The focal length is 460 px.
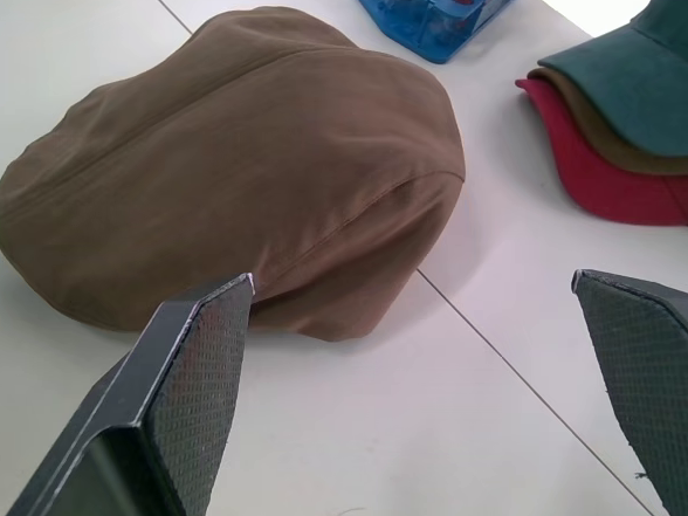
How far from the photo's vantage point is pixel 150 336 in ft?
0.23

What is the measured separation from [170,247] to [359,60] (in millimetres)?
142

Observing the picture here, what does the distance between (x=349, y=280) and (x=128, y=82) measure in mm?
156

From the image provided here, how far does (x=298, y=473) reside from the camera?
0.22m

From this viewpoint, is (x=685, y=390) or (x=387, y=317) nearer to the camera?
(x=685, y=390)

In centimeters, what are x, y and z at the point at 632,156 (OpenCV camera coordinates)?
(22.9, -8.1, 36.2)

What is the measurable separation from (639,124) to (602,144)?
29 millimetres

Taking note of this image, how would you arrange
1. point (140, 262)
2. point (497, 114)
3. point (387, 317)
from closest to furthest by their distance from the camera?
point (140, 262) < point (387, 317) < point (497, 114)

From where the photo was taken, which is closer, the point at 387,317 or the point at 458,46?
the point at 387,317

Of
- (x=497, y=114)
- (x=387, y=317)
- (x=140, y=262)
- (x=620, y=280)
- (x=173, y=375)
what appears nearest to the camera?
(x=173, y=375)

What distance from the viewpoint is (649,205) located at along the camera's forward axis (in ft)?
1.24

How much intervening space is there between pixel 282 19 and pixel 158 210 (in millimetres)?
140

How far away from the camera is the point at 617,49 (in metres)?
0.38

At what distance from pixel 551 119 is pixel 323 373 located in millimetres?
284

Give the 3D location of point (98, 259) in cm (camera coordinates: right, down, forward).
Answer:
(-11.1, 0.1, 20.8)

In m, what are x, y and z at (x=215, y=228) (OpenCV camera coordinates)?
(-0.057, -0.013, 0.208)

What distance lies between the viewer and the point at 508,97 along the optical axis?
440mm

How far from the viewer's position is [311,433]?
9.09 inches

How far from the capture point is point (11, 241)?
0.729 feet

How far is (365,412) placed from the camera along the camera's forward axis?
9.60 inches

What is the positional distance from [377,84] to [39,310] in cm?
21.2

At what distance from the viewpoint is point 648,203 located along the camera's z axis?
1.234 ft

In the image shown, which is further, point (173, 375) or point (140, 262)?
point (140, 262)
